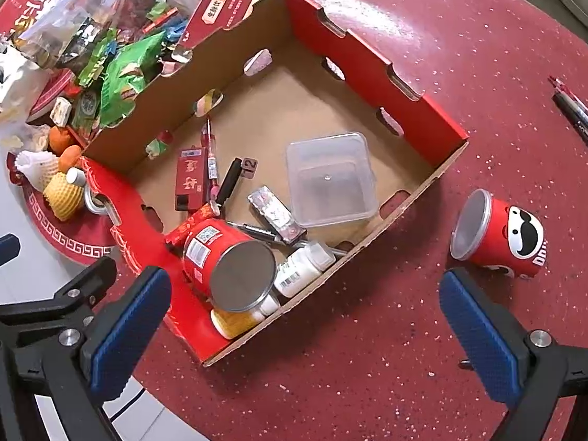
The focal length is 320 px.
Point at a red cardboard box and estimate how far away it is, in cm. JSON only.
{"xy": [379, 69], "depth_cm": 27.2}
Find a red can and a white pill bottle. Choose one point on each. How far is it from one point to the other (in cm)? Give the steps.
Red can: pixel (227, 263), depth ≈ 23.9 cm
White pill bottle: pixel (303, 268), depth ≈ 27.0 cm
Difference in the image plane ≈ 6.0 cm
Depth difference = 27.0 − 23.9 = 3.1 cm
Total distance = √(difference in the image plane² + depth difference²) = √(6.0² + 3.1²) = 6.8 cm
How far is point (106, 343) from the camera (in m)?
0.069
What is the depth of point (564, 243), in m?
0.276
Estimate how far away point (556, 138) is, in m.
0.307
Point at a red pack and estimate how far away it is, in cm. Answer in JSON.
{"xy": [191, 174], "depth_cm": 31.8}
